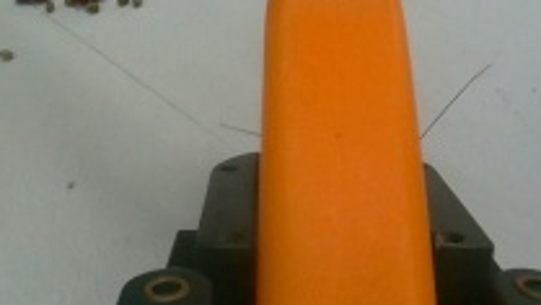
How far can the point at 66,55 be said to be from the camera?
224 mm

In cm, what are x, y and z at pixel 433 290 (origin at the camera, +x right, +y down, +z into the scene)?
(2.2, 1.8, 7.4)

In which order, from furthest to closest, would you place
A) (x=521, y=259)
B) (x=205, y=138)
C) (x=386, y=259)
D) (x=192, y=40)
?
(x=192, y=40), (x=205, y=138), (x=521, y=259), (x=386, y=259)

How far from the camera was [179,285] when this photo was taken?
0.241ft

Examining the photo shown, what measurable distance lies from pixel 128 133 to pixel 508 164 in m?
0.14

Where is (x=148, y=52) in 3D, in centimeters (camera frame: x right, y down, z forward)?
(-4.9, -4.0, 22.6)

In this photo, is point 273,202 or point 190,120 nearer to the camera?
point 273,202

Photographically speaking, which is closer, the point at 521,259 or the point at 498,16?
the point at 521,259

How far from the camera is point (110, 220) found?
0.19 meters

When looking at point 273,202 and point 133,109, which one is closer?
point 273,202

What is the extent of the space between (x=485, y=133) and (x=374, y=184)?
0.480 feet

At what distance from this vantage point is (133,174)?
0.20 meters

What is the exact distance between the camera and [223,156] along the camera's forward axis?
0.659 ft

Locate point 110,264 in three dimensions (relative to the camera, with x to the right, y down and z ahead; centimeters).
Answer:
(-5.1, 3.6, 17.8)

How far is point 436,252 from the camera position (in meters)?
0.08

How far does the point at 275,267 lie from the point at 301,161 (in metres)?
0.02

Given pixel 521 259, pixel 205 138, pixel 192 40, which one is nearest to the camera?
pixel 521 259

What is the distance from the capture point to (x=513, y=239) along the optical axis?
7.37 inches

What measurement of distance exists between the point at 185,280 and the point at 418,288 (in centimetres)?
3.0

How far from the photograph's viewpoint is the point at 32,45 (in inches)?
8.90

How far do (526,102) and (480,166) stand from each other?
0.04 metres

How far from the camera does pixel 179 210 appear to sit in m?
0.19

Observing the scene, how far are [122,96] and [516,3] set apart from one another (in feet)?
0.56
